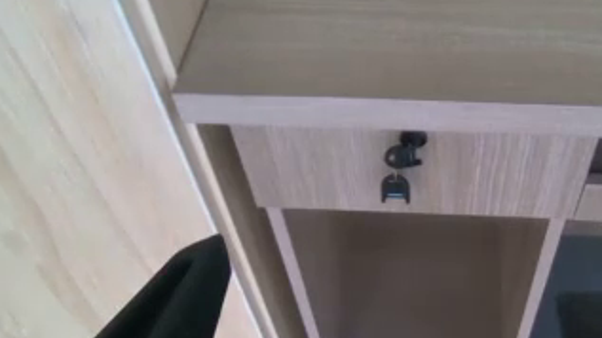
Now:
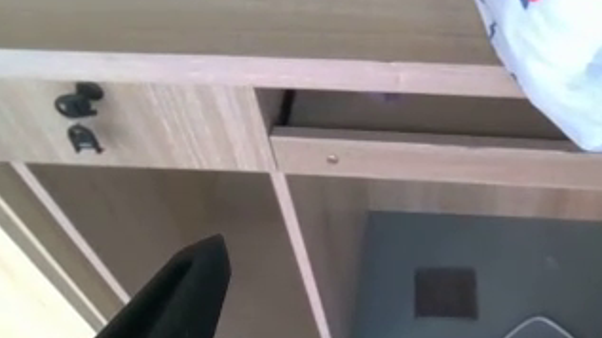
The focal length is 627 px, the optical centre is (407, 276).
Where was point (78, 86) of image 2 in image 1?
[403, 134]
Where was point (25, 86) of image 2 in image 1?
[341, 134]
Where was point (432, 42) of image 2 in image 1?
out of view
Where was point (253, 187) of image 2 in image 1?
hidden
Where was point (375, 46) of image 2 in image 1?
out of view
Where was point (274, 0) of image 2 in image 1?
out of view
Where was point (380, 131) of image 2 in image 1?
out of view
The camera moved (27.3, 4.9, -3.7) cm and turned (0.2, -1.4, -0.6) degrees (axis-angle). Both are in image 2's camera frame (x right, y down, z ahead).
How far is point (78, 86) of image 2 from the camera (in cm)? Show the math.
Same point in image 1: (403, 134)
Lens distortion: small
Corrected for the turn = (403, 134) rotated by (-0.2, 1.4, 0.6) degrees = (420, 136)
Shift in x = 420 − 78 = 342 px
Pixels from centre = 420 − 407 = 13 px
Depth = (focal length × move right − pixels from centre × move ahead) / shift = (627 × 27.3 − 13 × (-3.7)) / 342 = (17117.1 − (-48.1)) / 342 = 17165.2 / 342 = 50.2 cm
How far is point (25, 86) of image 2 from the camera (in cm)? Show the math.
Same point in image 1: (341, 134)
Lens distortion: small
Corrected for the turn = (341, 134) rotated by (-0.2, 1.4, 0.6) degrees = (358, 136)
Shift in x = 358 − 25 = 333 px
Pixels from centre = 358 − 407 = -49 px
Depth = (focal length × move right − pixels from centre × move ahead) / shift = (627 × 27.3 − (-49) × (-3.7)) / 333 = (17117.1 − 181.3) / 333 = 16935.8 / 333 = 50.9 cm
